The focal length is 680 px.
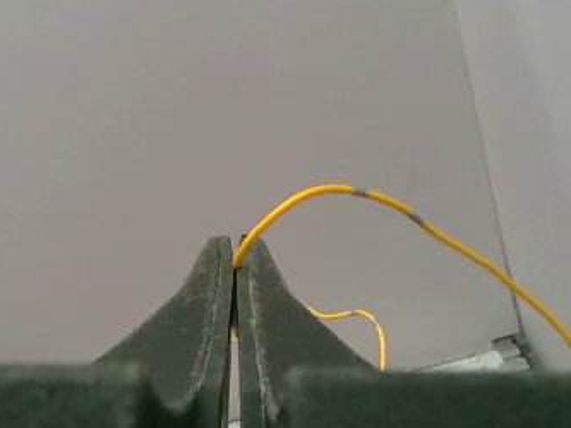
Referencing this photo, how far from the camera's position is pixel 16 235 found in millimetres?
845

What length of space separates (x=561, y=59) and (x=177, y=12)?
15.96 inches

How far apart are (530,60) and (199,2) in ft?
1.159

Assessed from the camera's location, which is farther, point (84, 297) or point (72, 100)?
point (84, 297)

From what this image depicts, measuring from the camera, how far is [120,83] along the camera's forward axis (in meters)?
0.766

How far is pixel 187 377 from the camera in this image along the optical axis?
0.248ft

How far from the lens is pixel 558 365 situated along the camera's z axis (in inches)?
33.32

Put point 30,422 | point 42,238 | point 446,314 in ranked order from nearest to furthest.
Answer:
point 30,422 → point 42,238 → point 446,314

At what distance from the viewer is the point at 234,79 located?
2.549ft

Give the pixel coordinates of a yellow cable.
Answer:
[381, 199]

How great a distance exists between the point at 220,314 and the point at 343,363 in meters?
0.024

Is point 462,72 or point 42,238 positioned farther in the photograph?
point 42,238

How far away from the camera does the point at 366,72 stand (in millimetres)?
787

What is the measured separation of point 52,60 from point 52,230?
0.731 feet

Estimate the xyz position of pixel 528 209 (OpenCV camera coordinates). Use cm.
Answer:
(26.1, -0.6, 74.4)

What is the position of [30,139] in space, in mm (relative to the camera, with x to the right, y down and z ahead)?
(-308, -90, 788)

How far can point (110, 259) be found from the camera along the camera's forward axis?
87.3 centimetres

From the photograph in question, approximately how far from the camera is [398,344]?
0.974 metres
